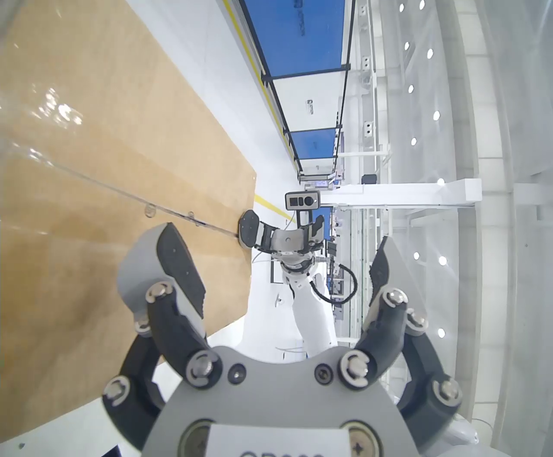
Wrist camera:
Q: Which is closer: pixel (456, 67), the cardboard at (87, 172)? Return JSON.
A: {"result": "cardboard at (87, 172)"}
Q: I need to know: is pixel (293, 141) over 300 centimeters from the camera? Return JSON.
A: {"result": true}
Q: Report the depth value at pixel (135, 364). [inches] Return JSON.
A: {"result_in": 2.7}
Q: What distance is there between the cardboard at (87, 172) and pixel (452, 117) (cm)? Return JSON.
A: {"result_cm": 594.9}
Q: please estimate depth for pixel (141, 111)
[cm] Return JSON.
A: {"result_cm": 13.6}
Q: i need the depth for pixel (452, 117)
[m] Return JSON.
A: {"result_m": 4.128}
